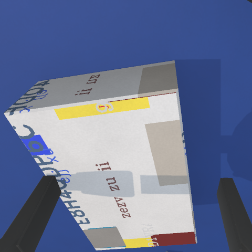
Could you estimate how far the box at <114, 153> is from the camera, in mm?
I'd estimate 87 mm.
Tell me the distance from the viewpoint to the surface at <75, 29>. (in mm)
It's 89 mm away.
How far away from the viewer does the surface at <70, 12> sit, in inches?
Maybe 3 in.
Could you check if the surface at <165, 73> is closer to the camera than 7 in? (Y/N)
Y
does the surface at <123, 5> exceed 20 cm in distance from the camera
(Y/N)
N
